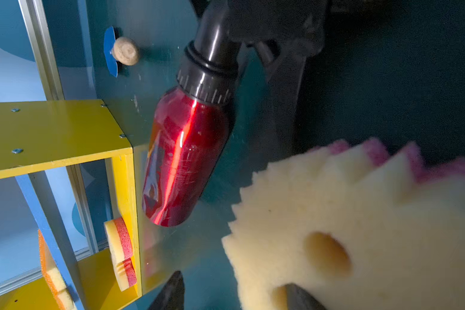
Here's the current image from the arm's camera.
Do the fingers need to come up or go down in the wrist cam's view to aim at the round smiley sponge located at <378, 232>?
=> Up
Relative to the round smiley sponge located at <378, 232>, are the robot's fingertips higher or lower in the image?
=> Lower
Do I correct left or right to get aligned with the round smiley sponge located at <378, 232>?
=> Right
